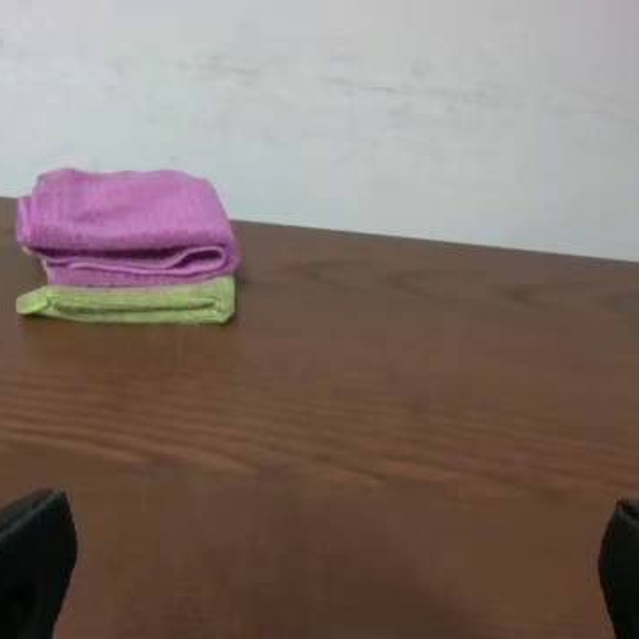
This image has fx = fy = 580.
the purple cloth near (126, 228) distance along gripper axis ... 34.6 centimetres
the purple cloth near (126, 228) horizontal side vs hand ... left
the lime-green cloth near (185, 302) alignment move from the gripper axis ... left 11.3 centimetres, down 10.8 centimetres
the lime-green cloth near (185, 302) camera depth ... 43.8 centimetres
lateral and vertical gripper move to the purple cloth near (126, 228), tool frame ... left 15.5 centimetres, down 5.5 centimetres
